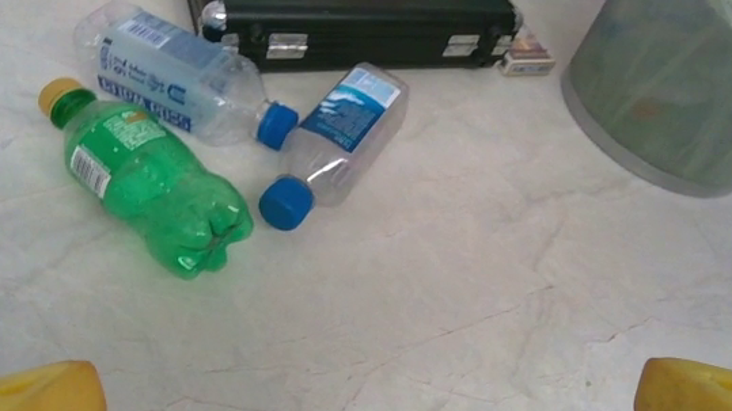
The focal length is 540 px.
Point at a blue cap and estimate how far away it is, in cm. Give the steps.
Location: (287, 204)
Edges: (267, 222), (304, 185)
Size in the image = √((304 - 267)² + (222 - 185)²) = 52 px
Actual size ≈ 3.4 cm
Depth = focal length × actual size / size in the image = 540 × 3.4 / 52 = 35.3 cm
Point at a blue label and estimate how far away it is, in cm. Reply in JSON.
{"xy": [182, 75], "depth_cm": 35.8}
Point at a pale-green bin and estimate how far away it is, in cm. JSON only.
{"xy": [693, 53], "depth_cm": 41.0}
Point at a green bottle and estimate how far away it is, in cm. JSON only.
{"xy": [148, 185], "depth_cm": 30.1}
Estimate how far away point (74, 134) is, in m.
0.311
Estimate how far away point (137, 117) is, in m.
0.318
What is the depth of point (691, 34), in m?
0.405
